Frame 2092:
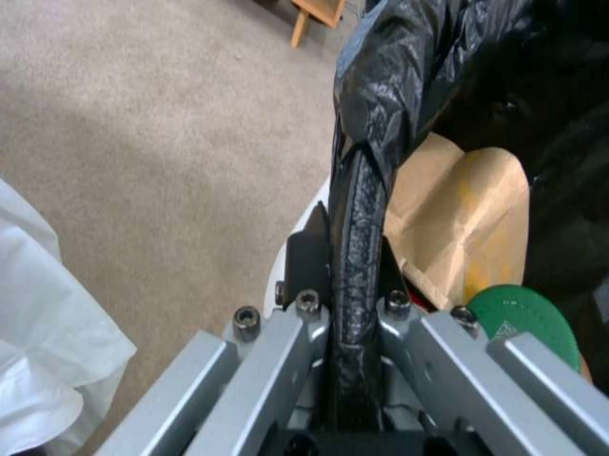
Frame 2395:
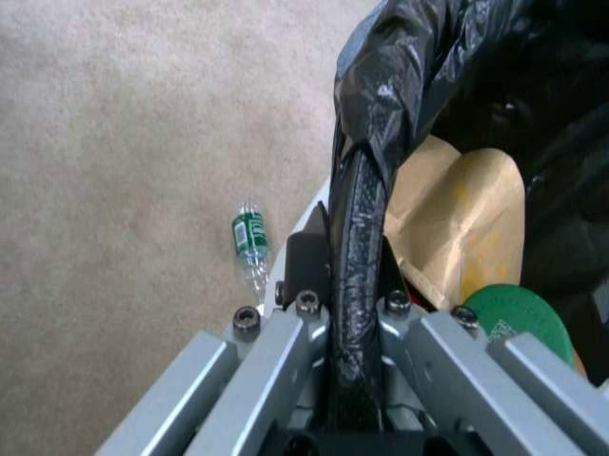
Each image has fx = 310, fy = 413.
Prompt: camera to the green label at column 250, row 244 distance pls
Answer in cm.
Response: The camera is 55.9 cm from the green label at column 250, row 244.

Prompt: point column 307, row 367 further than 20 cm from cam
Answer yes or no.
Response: No

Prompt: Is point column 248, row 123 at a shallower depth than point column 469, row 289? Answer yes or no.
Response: No

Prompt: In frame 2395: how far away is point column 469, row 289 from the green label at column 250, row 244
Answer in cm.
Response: roughly 44.3 cm

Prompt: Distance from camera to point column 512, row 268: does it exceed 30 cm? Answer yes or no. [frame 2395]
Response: No

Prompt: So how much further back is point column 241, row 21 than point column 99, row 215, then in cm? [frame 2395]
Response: Roughly 38.8 cm.

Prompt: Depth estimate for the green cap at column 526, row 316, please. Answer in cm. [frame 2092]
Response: Roughly 14.1 cm from the viewpoint.

